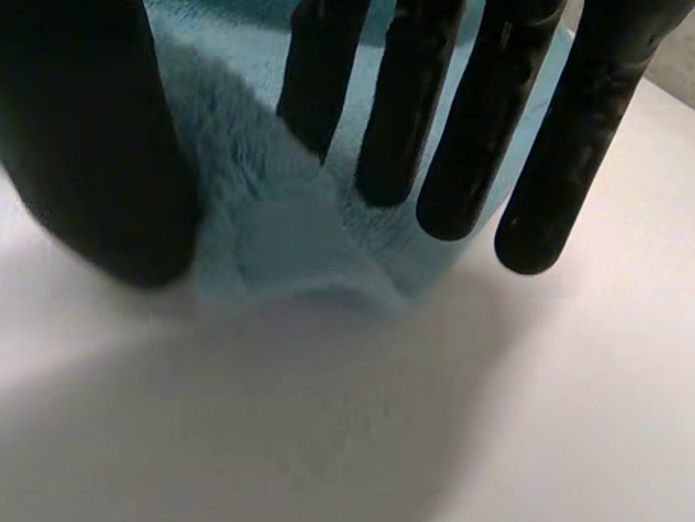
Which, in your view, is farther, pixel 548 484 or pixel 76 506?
pixel 548 484

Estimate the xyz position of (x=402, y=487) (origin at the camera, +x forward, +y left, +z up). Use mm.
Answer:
(198, -18, -76)

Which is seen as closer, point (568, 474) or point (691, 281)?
point (568, 474)

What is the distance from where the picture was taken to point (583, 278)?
306 mm

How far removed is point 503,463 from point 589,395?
6.1 cm

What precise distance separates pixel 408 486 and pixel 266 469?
4.9cm

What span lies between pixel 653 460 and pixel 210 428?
0.18 m

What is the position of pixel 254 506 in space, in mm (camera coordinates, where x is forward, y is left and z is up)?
(177, 28, -73)

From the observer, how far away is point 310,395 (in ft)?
0.68

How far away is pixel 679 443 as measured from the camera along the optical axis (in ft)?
0.83

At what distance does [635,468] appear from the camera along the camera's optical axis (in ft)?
0.78

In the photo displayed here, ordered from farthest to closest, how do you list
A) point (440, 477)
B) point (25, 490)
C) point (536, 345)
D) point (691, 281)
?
point (691, 281), point (536, 345), point (440, 477), point (25, 490)

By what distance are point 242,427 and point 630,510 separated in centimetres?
14.9

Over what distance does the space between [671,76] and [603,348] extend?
0.39m

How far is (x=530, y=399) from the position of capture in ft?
0.79

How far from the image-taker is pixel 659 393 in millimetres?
270

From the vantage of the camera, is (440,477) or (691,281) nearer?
(440,477)

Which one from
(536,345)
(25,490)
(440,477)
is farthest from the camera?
(536,345)

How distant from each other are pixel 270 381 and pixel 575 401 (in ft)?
0.43

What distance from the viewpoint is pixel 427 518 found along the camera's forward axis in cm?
19.4

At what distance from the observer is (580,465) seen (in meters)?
0.23

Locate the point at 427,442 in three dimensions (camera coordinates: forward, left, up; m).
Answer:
(0.212, -0.028, -0.065)

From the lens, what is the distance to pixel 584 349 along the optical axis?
0.27m
